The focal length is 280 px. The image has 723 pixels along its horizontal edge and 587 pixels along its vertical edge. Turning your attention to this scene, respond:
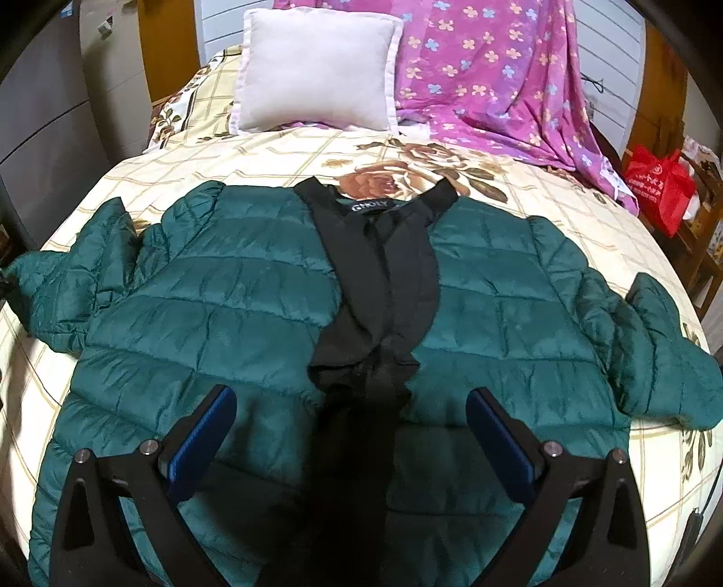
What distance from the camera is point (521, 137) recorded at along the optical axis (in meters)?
0.57

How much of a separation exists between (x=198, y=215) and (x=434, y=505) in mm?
307

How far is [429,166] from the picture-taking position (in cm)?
38.2

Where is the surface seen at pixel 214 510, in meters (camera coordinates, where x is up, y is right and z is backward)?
(-0.100, -0.066, -0.097)

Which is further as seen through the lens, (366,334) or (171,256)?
(171,256)

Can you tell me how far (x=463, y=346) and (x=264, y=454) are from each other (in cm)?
13.4

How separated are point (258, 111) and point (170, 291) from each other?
573 mm

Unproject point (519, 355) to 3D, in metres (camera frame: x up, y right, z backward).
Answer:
(-0.032, 0.116, -0.161)

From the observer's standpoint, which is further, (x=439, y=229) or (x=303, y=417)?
(x=439, y=229)

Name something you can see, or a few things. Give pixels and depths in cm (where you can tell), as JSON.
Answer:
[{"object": "cream checked bedspread", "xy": [520, 199], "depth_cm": 33.8}, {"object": "red bag", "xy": [660, 185]}, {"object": "pale cushion", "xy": [316, 72], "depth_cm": 46.0}, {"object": "purple flowered blanket", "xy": [511, 68]}, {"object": "dark green quilted jacket", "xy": [253, 316], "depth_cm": 17.6}]

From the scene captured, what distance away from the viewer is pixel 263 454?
121 millimetres

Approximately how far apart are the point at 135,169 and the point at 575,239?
84.3 centimetres

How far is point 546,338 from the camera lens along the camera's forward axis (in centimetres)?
16.4

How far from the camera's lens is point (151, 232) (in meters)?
0.25

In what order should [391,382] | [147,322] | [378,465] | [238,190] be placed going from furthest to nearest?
1. [238,190]
2. [147,322]
3. [391,382]
4. [378,465]

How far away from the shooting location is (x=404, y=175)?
0.35 meters

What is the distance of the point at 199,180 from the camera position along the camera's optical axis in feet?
1.20

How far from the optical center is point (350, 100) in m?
0.51
